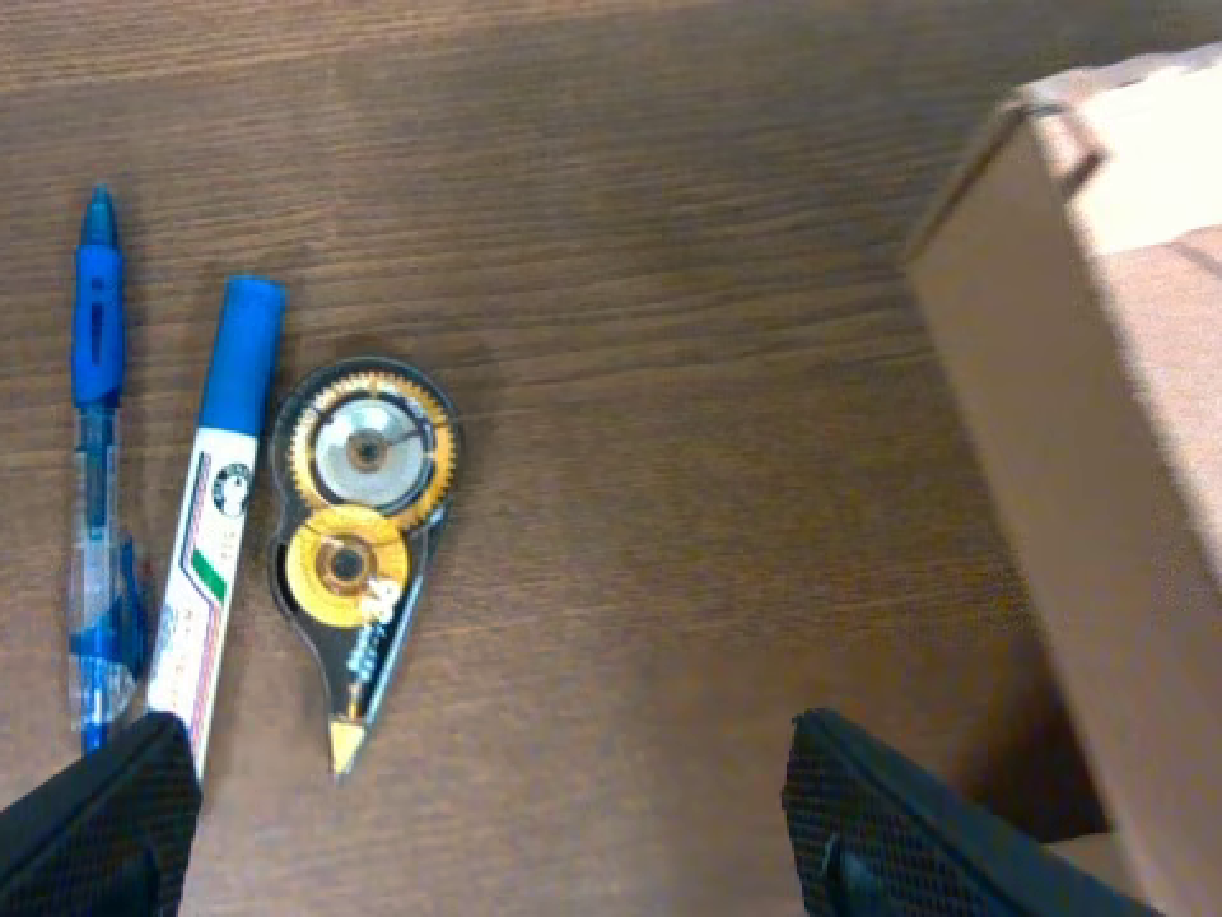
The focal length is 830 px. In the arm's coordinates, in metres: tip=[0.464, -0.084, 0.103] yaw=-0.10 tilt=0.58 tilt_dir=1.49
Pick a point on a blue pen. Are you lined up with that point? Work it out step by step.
Blue pen: at (105, 602)
Where the gripper would land: (501, 649)
Error right in the image ≈ -0.096 m
Error up in the image ≈ 0.011 m
Image right, in the arm's axes = (cos(yaw), sin(yaw)) = (cos(-0.10), sin(-0.10)) = (0.995, -0.100)
Image up, in the arm's axes = (-sin(yaw), cos(yaw)) = (0.100, 0.995)
Move = error right × image right + error up × image up = -0.096 × (0.995, -0.100) + 0.011 × (0.100, 0.995) = (-0.094, 0.021) m
Goal = tip + move = (0.464, -0.084) + (-0.094, 0.021) = (0.370, -0.063) m
Distance to move = √((-0.094)² + 0.021²) = 0.096 m
Lined up (within 0.02 m)? 0.096 ≥ 0.02, so no
